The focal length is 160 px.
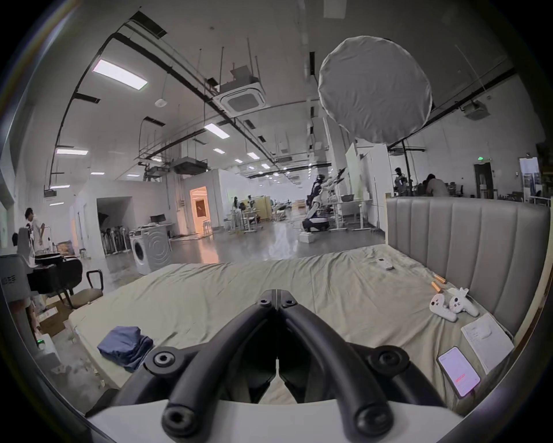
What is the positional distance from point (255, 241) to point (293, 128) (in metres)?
6.452

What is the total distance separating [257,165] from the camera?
25.804 ft

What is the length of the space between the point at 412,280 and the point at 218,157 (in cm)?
894.2

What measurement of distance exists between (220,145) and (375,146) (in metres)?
7.407

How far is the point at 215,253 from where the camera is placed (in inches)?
144.61

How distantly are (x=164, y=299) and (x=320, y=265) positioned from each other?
0.943 m

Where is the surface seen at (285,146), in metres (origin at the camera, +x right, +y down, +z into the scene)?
(0.475, -3.856, 7.891)

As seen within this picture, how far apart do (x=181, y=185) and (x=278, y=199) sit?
503.7cm

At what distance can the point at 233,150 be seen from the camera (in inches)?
310.36

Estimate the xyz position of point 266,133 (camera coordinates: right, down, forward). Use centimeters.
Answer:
(-54.1, -467.1, 792.2)

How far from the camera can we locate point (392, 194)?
2.230 m

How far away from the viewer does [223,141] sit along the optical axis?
7214 mm

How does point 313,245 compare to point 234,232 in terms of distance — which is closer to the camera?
point 313,245

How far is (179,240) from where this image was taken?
6173 mm

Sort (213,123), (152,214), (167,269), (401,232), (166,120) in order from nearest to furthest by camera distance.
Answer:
(401,232) → (167,269) → (213,123) → (166,120) → (152,214)

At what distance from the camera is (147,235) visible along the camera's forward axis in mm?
2204

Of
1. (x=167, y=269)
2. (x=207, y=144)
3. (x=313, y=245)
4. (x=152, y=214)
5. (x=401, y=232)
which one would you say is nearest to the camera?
(x=401, y=232)

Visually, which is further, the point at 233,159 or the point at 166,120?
the point at 233,159

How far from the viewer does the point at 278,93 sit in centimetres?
500.7

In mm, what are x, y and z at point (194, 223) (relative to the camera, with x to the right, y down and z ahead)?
(-4013, 118, 7373)

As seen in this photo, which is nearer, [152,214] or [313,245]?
[313,245]

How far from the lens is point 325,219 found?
4.193 m

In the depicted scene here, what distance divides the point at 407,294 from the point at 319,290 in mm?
390
